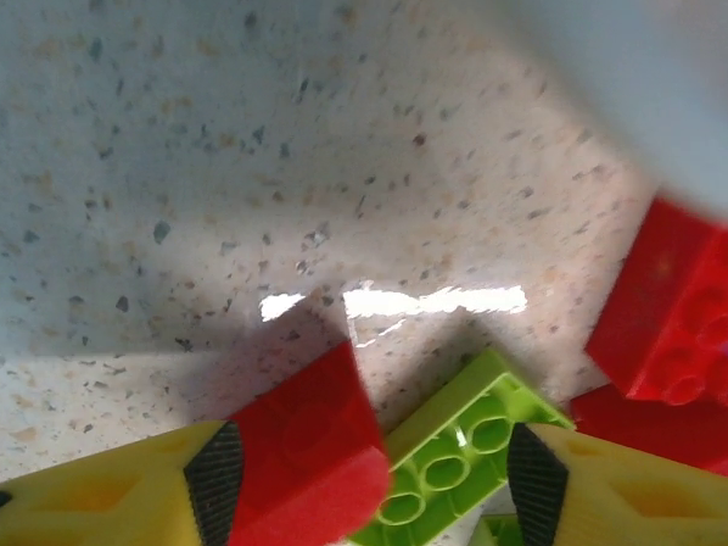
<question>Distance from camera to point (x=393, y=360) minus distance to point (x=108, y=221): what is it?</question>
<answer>0.027 meters</answer>
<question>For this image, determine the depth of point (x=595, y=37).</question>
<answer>0.090 meters</answer>
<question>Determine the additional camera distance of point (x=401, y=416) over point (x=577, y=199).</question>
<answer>0.021 meters</answer>
